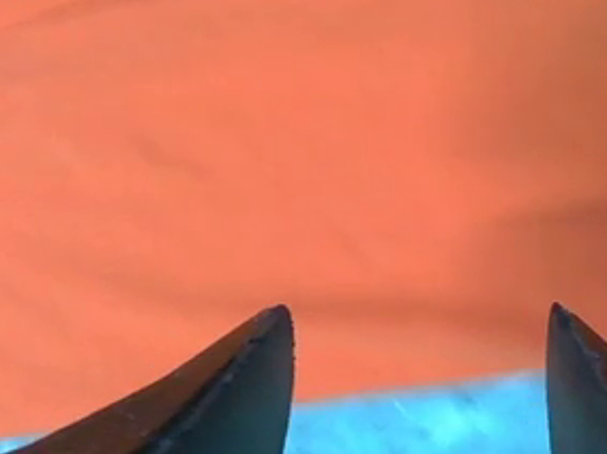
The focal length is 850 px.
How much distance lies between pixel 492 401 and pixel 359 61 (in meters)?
0.09

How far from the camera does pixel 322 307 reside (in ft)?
0.73

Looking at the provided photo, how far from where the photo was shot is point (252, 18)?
20.5cm

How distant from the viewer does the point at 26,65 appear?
0.24m

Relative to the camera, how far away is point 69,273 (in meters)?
0.25

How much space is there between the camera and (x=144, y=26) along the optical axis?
0.715 feet

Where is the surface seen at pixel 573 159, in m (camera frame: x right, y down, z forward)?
(0.060, -0.015, 0.182)

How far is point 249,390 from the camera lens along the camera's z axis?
122mm

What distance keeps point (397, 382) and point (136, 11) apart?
11.4cm

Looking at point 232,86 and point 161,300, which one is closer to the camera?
point 232,86

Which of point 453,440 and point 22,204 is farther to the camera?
point 22,204

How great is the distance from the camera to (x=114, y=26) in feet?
0.73

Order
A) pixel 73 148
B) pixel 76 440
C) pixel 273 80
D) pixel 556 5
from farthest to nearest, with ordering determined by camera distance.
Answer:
1. pixel 73 148
2. pixel 273 80
3. pixel 556 5
4. pixel 76 440

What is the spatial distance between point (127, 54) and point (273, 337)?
0.365 feet

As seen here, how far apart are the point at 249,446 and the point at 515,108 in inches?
3.96

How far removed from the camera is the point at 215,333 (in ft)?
0.78

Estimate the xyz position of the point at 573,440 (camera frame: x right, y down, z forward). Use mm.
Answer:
(37, 29, 112)

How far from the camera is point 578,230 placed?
18.6cm

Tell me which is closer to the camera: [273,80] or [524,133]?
[524,133]

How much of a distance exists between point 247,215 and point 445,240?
0.05 m

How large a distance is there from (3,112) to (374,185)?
10.8 cm

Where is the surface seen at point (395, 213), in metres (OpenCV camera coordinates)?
(0.023, -0.003, 0.204)

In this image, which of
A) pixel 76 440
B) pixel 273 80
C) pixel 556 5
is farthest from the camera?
pixel 273 80
